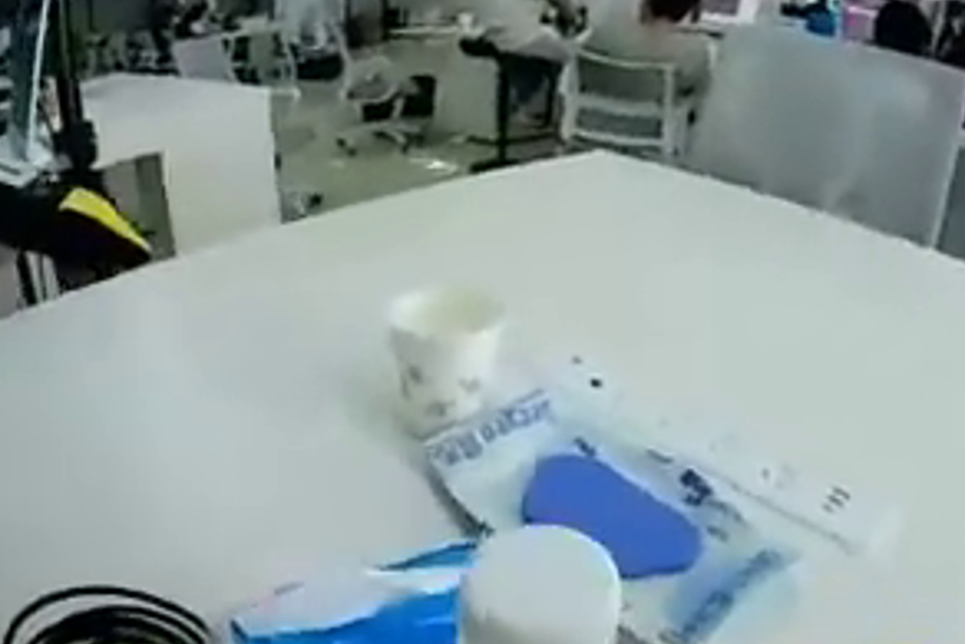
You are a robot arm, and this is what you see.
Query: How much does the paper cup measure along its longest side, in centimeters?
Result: 9.1 cm
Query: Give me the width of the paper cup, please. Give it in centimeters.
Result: 6.3 cm
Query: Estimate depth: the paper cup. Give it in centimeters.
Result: 42.6 cm
